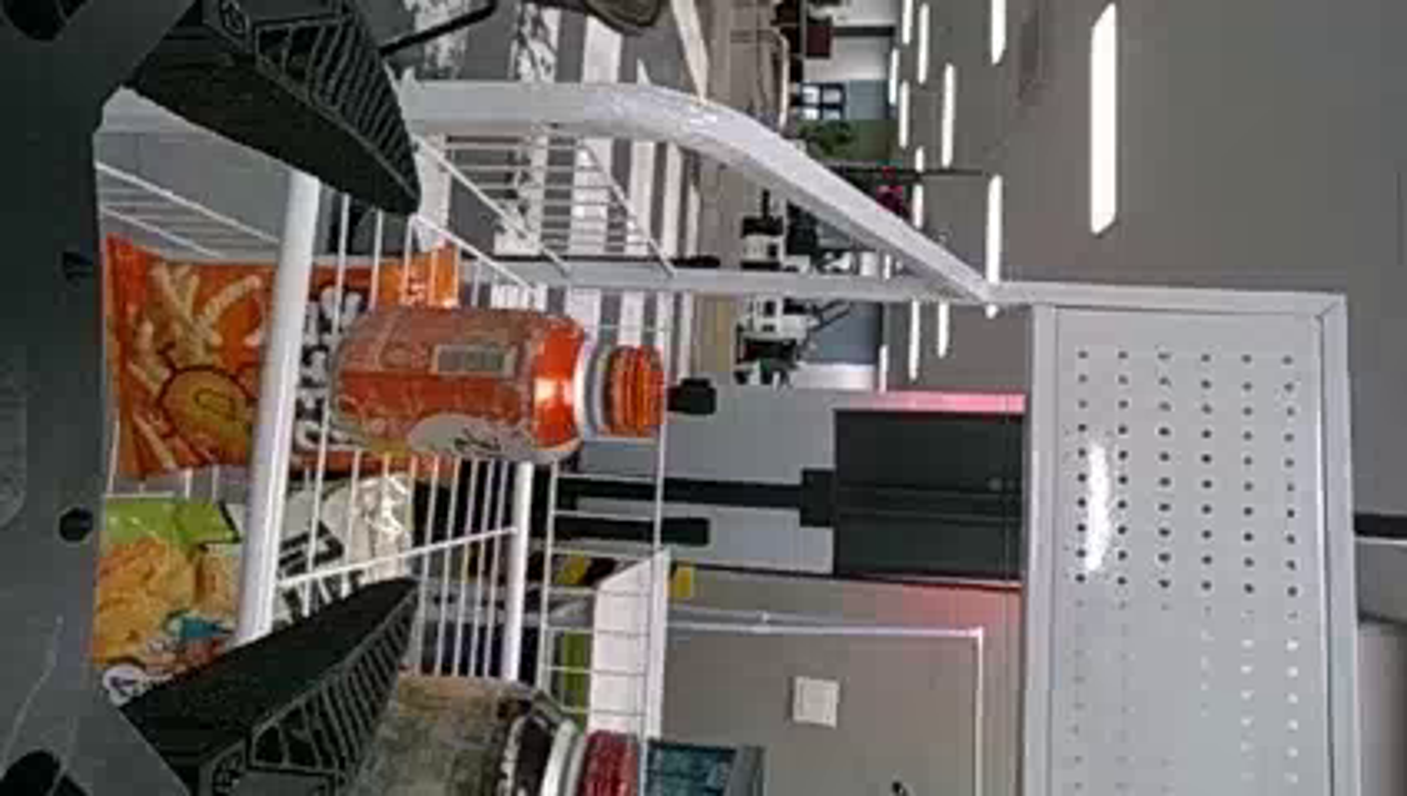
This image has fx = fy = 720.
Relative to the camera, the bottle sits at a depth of twenty-eight centimetres.
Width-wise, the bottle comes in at six centimetres.
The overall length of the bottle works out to thirteen centimetres.
